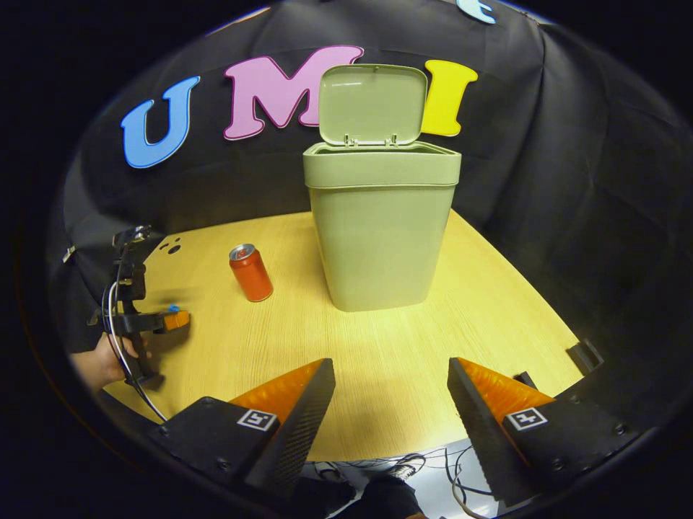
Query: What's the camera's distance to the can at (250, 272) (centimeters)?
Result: 41.7
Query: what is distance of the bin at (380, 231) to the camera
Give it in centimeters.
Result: 30.2
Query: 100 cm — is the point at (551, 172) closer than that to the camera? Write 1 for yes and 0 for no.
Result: 1
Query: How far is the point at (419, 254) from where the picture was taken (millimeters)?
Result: 331
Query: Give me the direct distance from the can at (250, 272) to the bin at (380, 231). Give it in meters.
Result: 0.265
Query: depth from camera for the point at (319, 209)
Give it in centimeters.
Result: 29.0
